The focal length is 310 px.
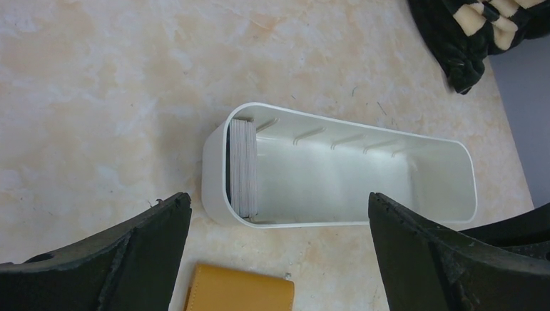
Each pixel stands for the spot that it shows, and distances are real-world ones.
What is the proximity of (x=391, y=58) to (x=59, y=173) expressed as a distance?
45.9cm

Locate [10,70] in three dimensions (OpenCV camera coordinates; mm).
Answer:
(-211, -68, 246)

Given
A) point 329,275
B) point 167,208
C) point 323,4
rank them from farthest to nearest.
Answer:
point 323,4, point 329,275, point 167,208

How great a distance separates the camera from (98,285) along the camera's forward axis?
0.075m

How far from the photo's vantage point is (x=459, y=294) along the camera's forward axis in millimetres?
73

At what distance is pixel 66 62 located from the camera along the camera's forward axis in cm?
26.6

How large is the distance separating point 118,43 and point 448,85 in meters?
0.526

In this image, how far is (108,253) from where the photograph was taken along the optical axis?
0.080 meters

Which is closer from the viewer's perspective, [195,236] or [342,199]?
[195,236]

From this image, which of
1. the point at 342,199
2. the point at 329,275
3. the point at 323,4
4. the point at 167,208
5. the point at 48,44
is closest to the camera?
the point at 167,208

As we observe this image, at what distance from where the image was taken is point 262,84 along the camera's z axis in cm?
35.7

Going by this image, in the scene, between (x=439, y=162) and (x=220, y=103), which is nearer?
(x=220, y=103)

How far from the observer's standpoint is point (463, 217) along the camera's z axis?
0.392 metres

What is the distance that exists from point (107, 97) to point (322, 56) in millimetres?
264

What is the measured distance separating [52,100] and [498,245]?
0.377 m

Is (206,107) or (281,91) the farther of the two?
(281,91)

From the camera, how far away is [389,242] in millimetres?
120

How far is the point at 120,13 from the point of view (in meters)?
0.296

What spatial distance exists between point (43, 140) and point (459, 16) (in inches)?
22.20

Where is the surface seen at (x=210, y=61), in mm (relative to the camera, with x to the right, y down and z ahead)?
(-68, -100, 331)

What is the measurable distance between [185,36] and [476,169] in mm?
525

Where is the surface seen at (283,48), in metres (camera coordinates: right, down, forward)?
(0.011, -0.133, 0.382)

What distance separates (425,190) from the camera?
45.3 centimetres
